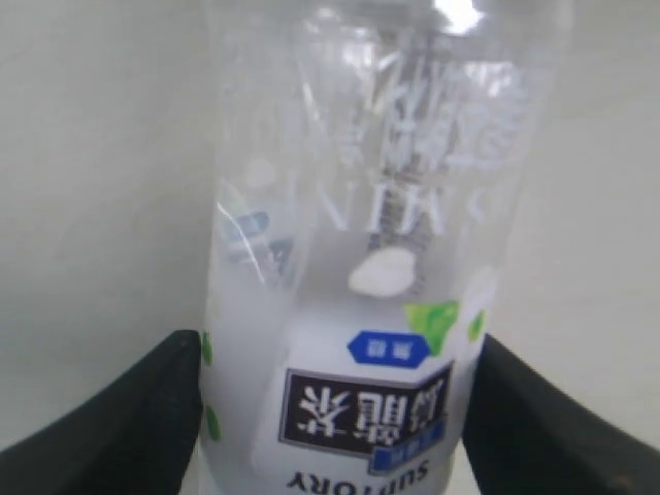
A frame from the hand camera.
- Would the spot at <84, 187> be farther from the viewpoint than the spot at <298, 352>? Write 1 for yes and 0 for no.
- 1
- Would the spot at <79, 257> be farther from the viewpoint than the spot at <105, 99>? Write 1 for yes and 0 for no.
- 1
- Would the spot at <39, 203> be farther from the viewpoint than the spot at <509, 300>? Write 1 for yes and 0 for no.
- 1
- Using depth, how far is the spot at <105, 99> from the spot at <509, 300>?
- 13.6cm
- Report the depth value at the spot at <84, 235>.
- 17.8cm
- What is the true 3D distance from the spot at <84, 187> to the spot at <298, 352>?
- 12.3cm
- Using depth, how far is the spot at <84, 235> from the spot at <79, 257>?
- 0.9cm
